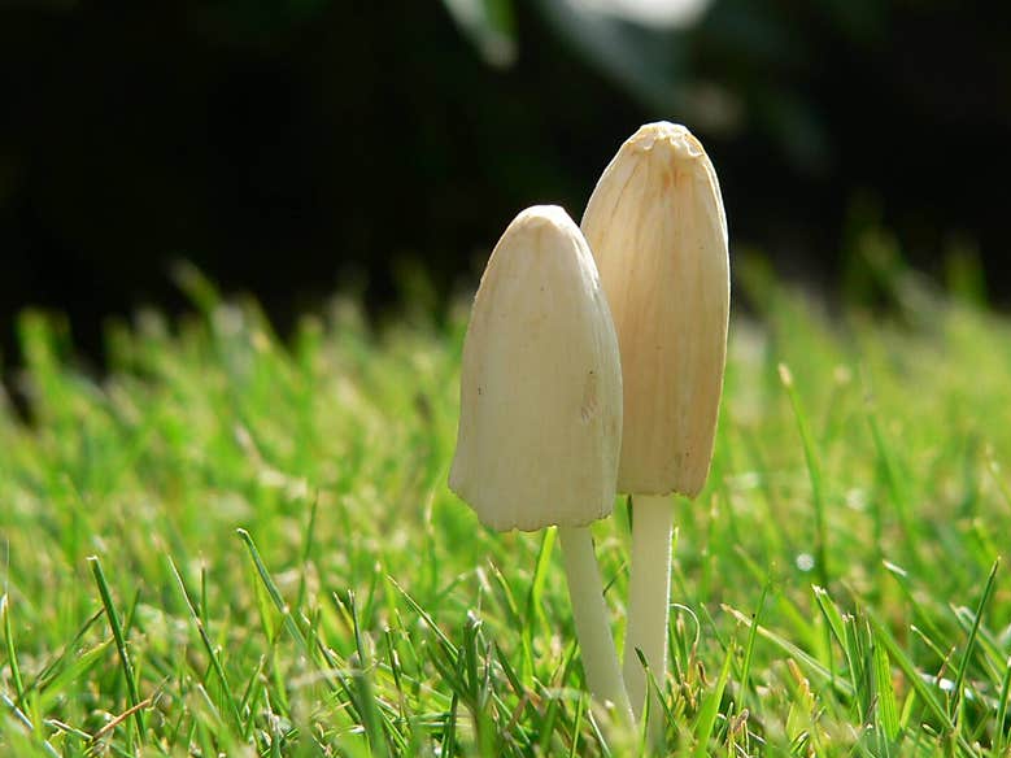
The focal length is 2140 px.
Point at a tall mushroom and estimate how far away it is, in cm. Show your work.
Pixel: (661, 351)
Edges: (656, 724), (666, 122)
Size in pixels = sqrt((666 - 656)^2 + (724 - 122)^2) = 602 px
Physical size: about 8.6 cm
Distance from the camera = focal length * physical size / size in pixels = 2140 * 8.6 / 602 = 30.6 cm
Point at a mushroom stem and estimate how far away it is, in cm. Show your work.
Pixel: (649, 601)
Edges: (649, 733), (652, 497)
Size in pixels = sqrt((652 - 649)^2 + (733 - 497)^2) = 236 px
Physical size: about 3.5 cm
Distance from the camera = focal length * physical size / size in pixels = 2140 * 3.5 / 236 = 31.7 cm
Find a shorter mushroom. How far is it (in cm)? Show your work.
Pixel: (545, 413)
Edges: (522, 214), (596, 697)
Size in pixels = sqrt((596 - 522)^2 + (697 - 214)^2) = 489 px
Physical size: about 6.6 cm
Distance from the camera = focal length * physical size / size in pixels = 2140 * 6.6 / 489 = 28.9 cm
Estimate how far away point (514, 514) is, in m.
0.292
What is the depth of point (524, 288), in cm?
28.9
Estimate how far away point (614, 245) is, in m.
0.304
